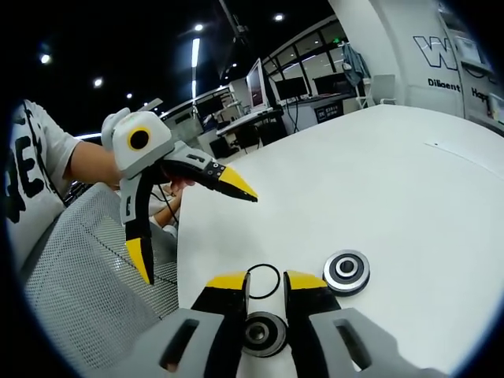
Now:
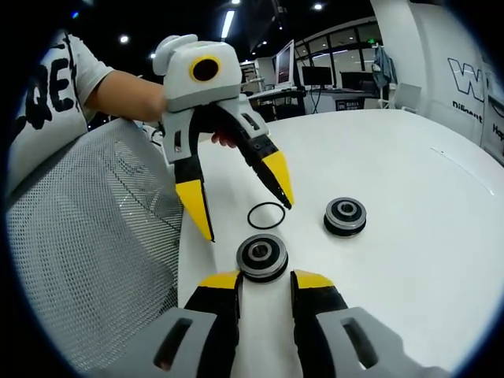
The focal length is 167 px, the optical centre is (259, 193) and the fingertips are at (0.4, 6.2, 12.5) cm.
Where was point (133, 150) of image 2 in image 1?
[112, 214]
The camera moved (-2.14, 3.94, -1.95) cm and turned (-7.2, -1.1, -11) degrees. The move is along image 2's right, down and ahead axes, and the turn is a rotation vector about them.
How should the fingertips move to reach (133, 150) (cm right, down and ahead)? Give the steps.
Match in image 1: (112, 214)
Lens distortion: too large to triangulate
Depth: about 19.9 cm
Right of the camera: about -19.5 cm
Down from the camera: about -6.7 cm
Offset = (right, down, depth) - fingertips = (-19.5, -6.7, 19.9) - (0.4, 6.2, 12.5) = (-19.9, -12.9, 7.4) cm
Is that point where the fingertips would close? no
